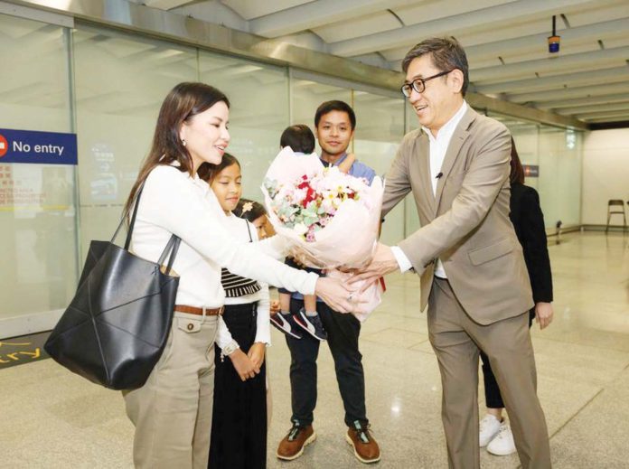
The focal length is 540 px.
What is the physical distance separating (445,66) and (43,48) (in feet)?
14.8

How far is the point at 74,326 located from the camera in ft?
4.88

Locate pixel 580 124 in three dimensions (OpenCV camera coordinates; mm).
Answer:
(7870, -3260, 15938)

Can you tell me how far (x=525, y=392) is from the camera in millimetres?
2027

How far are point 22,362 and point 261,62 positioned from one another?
458 centimetres

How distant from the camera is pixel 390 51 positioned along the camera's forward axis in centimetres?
832

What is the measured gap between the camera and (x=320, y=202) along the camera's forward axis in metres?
1.65

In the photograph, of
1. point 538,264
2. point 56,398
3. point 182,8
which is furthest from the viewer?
point 182,8

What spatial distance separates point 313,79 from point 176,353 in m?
6.67

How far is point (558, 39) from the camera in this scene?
6.49 meters

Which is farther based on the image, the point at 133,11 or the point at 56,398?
the point at 133,11

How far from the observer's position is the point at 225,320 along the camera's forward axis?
2.12 metres

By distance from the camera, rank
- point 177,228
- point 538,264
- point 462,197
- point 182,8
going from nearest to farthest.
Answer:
1. point 177,228
2. point 462,197
3. point 538,264
4. point 182,8

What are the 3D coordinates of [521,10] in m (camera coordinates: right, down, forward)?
(2.24, -2.43, 5.83)

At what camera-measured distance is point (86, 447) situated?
112 inches

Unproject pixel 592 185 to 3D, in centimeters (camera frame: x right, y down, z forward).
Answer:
(868, -152, 1683)

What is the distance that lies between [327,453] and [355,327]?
2.20 feet

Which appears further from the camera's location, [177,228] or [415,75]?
[415,75]

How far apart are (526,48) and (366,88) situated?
2.49 meters

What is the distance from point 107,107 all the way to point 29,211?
4.35 ft

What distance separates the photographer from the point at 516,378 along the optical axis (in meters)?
2.03

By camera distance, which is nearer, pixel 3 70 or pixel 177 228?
pixel 177 228

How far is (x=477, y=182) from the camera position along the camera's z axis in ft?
6.26
